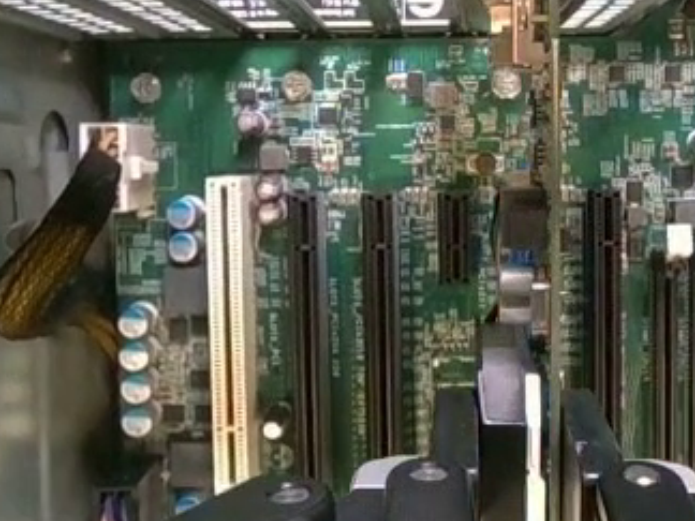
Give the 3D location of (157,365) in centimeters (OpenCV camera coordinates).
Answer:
(-5.2, 2.9, 24.6)

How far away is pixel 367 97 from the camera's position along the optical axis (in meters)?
0.234

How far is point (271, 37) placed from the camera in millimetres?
236

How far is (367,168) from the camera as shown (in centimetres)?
23.6

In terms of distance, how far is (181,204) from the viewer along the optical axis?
0.235 meters

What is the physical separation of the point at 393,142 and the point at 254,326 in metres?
0.064

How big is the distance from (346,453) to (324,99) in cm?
9.9

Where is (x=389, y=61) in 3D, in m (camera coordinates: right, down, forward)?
(0.012, -0.055, 0.232)

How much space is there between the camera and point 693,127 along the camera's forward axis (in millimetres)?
224

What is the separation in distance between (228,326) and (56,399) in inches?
1.83

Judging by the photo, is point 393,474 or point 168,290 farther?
point 168,290

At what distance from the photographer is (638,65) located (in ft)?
0.734

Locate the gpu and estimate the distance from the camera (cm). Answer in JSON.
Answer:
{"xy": [507, 402], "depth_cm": 13.9}

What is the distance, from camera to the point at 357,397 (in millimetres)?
241

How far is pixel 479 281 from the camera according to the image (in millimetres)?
236

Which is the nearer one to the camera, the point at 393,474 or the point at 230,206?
the point at 393,474

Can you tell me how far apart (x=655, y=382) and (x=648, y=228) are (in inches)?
1.70

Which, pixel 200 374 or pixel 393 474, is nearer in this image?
pixel 393 474
